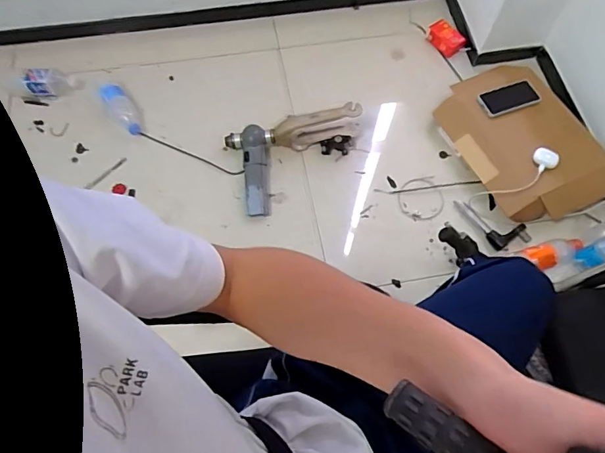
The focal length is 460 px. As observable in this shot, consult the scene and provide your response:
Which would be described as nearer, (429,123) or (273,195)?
(273,195)

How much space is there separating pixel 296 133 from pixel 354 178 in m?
0.198

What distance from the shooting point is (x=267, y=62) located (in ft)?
4.793

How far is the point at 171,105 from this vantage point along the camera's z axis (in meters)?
1.409

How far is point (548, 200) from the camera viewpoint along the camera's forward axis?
115.4cm

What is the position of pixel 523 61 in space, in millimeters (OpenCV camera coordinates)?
(677, -508, 1425)

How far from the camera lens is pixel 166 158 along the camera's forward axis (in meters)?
1.253

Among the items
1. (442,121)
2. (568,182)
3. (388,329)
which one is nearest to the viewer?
(388,329)

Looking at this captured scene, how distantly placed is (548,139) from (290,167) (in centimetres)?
66.6

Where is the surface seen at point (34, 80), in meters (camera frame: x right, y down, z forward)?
(-0.721, -0.393, 1.248)

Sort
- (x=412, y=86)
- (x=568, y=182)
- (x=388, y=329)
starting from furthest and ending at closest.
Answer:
1. (x=412, y=86)
2. (x=568, y=182)
3. (x=388, y=329)

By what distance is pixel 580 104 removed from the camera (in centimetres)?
146.1

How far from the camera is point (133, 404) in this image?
0.996ft

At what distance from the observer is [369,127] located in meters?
1.280

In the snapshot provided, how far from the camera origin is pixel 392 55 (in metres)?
1.455

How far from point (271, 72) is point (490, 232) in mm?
825

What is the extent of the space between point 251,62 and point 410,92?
1.666 ft

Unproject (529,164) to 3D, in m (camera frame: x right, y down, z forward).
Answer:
(0.571, -0.156, 1.168)

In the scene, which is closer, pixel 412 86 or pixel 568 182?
pixel 568 182

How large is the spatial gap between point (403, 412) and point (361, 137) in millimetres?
1088

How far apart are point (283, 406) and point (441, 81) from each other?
1230mm

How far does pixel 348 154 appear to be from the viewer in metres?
1.275
